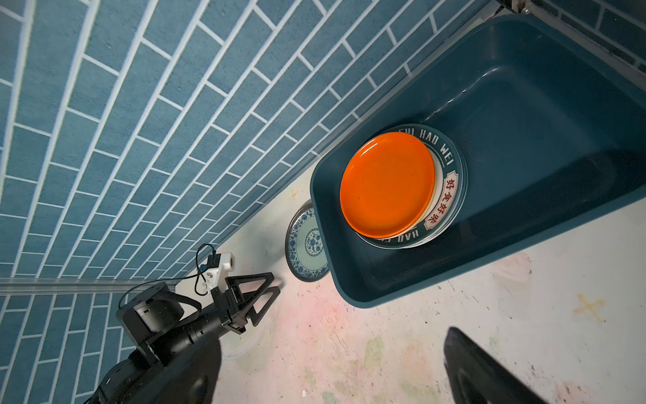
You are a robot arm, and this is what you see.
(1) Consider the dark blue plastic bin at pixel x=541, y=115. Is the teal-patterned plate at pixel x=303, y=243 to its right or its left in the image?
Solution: Left
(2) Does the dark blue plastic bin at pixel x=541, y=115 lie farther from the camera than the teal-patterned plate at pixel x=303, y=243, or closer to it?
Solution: Closer
